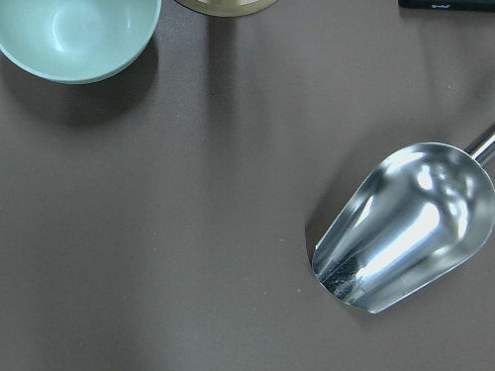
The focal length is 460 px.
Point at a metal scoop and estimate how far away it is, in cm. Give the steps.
Location: (420, 215)
Opposite edges: (385, 159), (451, 269)
Apparent size = sqrt((451 - 385)^2 + (269 - 159)^2) = 128 px
Actual size ≈ 9.8 cm
Depth = focal length * actual size / apparent size = 460 * 9.8 / 128 = 35.2 cm
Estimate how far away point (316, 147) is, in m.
0.393
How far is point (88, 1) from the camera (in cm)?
39.6
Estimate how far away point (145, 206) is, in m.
0.379
